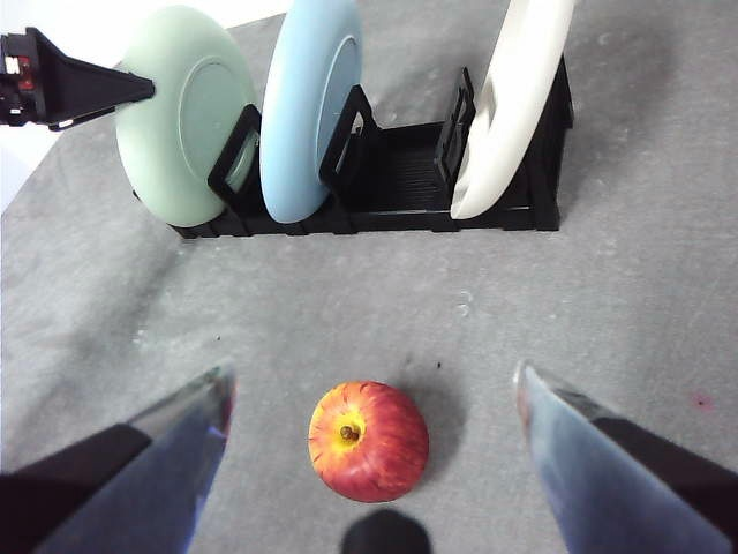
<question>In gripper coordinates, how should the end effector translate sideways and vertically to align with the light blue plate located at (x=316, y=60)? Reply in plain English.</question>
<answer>To center the light blue plate located at (x=316, y=60) on the tool axis, the gripper moves 4.0 centimeters to the left and 8.0 centimeters up.</answer>
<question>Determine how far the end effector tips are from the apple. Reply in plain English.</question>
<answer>From the end effector fingertips to the apple it is 17.5 centimeters.</answer>
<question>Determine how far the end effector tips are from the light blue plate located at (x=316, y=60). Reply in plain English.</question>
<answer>From the end effector fingertips to the light blue plate located at (x=316, y=60) it is 27.3 centimeters.</answer>
